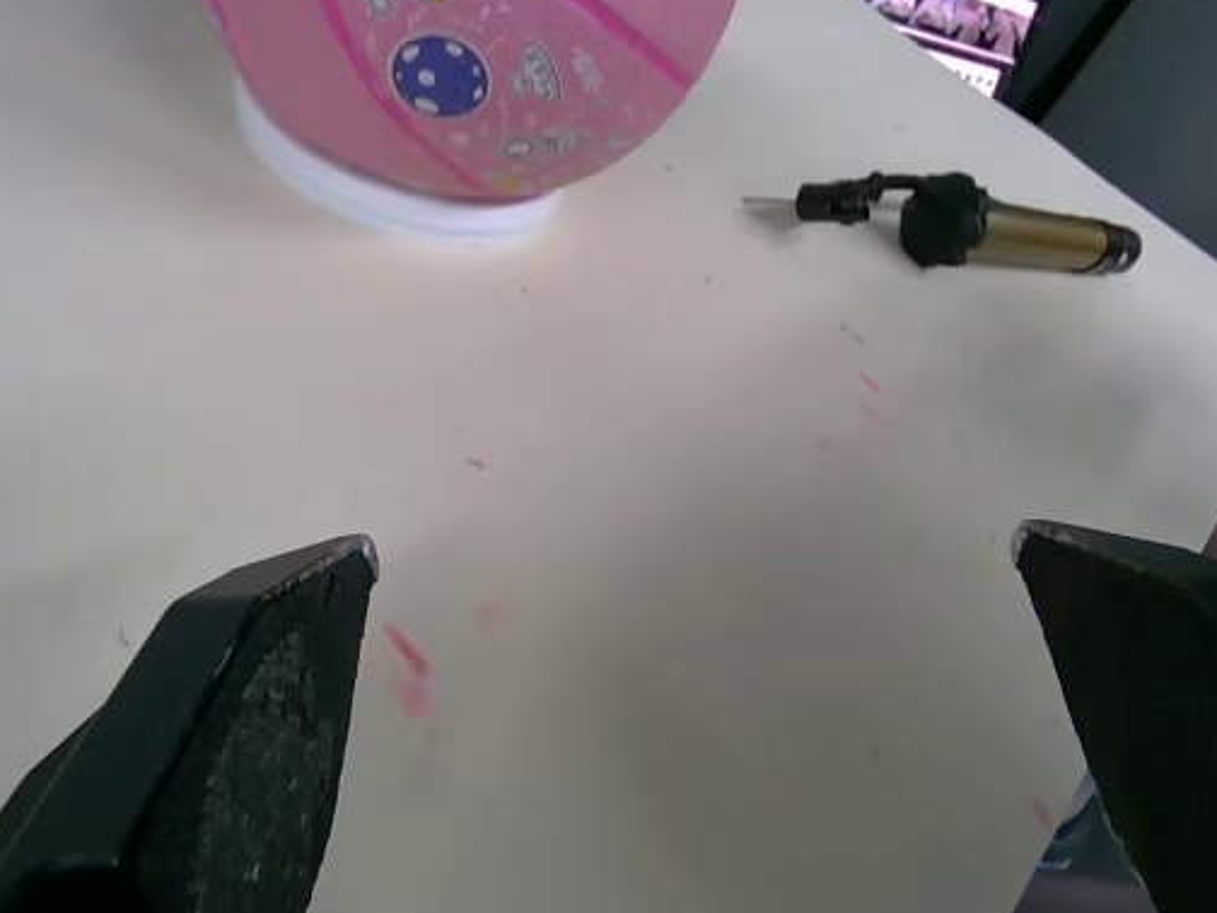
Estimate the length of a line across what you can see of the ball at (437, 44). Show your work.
Physical size ~ 12.7 cm
Edges: (228, 44), (715, 44)
Size in pixels = 715 - 228 = 487 px
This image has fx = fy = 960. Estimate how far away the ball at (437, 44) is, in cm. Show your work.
Depth = focal length * physical size / size in pixels = 960 * 12.7 / 487 = 25.0 cm
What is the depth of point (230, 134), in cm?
31.3
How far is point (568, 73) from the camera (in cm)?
25.0
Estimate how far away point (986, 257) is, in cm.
47.1
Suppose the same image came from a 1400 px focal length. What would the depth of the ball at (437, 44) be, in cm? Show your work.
Depth = focal length * physical size / size in pixels = 1400 * 12.7 / 487 = 36.5 cm
